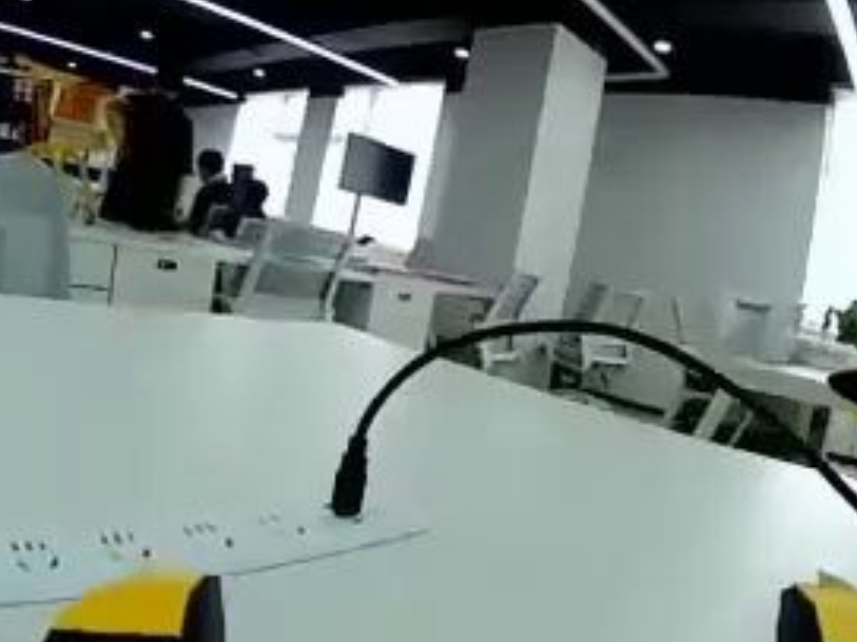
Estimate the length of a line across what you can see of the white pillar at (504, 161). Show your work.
Physical size ≈ 93.3 cm
Edge pixels: (452, 153), (586, 174)
Size in the image = √((586 - 452)² + (174 - 153)²) = 136 px
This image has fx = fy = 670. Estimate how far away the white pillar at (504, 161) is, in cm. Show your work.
Depth = focal length · physical size / size in the image = 670 · 93.3 / 136 = 459.6 cm
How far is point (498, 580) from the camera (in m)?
0.295
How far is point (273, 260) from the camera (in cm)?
242.9
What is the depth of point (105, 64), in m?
5.355
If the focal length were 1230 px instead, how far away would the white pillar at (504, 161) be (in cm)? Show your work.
Depth = focal length · physical size / size in the image = 1230 · 93.3 / 136 = 843.8 cm
